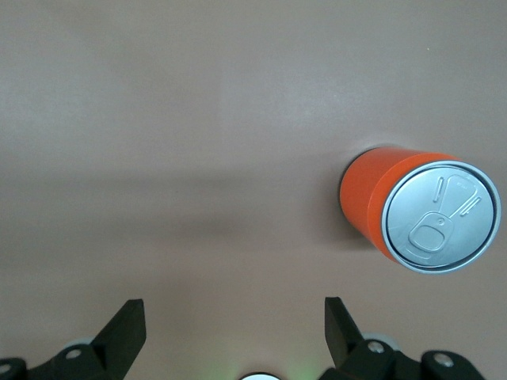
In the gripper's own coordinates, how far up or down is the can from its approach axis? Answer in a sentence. I'd say 1 centimeter up.
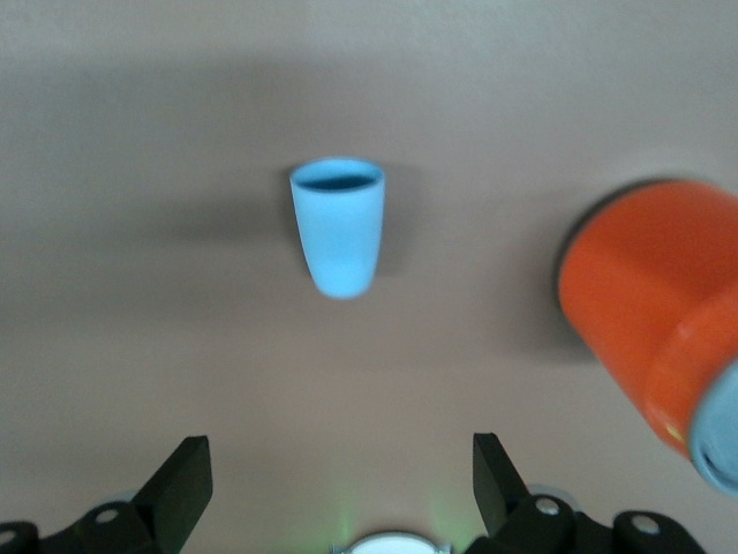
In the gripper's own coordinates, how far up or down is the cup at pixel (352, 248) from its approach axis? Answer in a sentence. I'd say 6 centimeters up.
